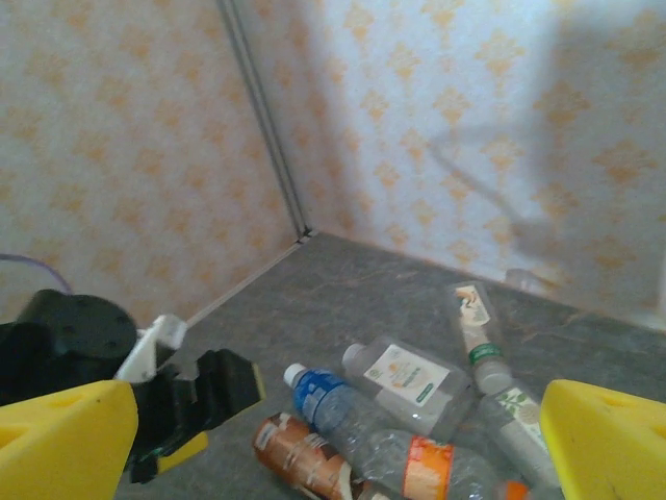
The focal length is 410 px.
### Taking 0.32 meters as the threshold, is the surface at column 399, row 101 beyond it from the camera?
yes

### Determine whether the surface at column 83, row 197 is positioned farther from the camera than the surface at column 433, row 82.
yes

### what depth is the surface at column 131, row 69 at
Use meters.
about 0.680 meters

